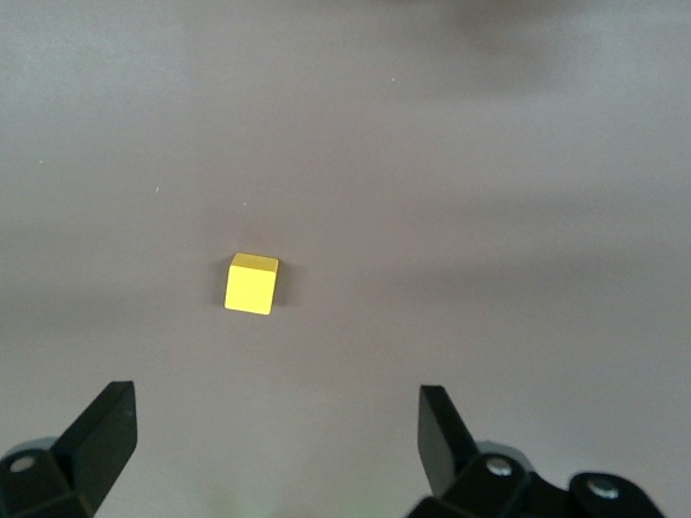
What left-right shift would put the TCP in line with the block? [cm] Left: 4.8 cm
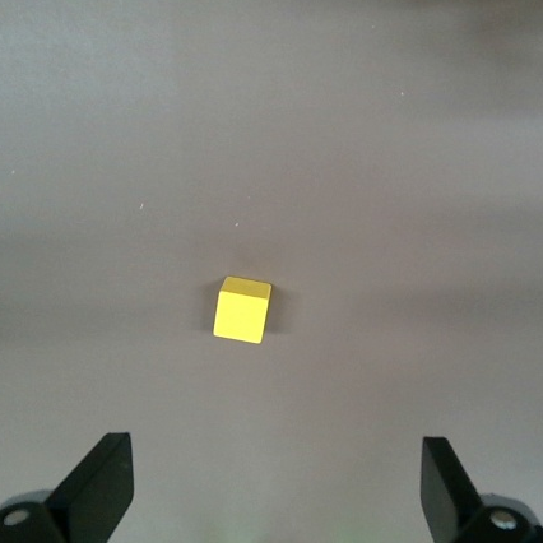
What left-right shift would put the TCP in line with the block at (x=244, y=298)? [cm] Left: 5.4 cm
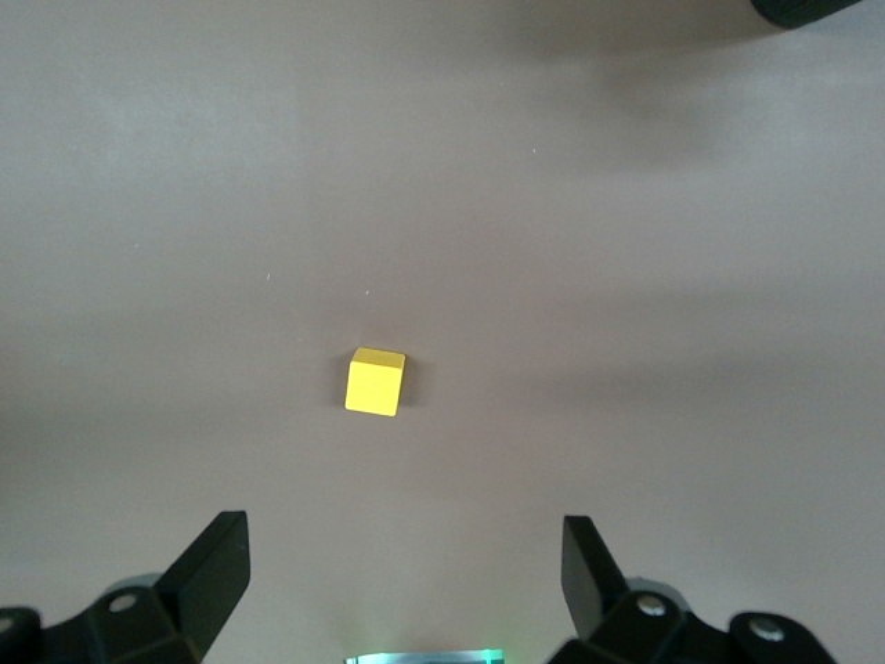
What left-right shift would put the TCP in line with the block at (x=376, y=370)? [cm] Left: 5.0 cm
